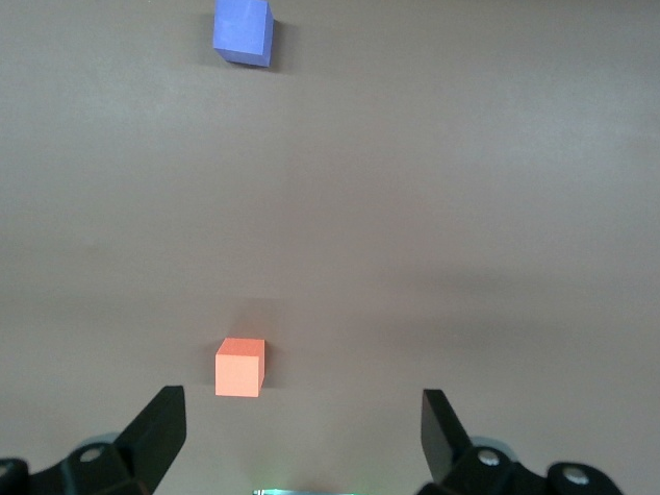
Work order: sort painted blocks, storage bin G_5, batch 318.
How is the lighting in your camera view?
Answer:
The lighting is soft and fairly dim, with faint shadows on the grey surface.
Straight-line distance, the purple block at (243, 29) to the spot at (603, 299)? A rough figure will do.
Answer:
64 cm.
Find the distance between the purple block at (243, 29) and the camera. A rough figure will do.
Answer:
48 cm.
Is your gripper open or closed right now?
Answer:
Open
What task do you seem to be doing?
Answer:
Probably picking up or arranging blocks
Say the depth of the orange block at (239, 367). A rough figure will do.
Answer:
56 cm.
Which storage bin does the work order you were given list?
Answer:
The work order lists storage bin G_5.
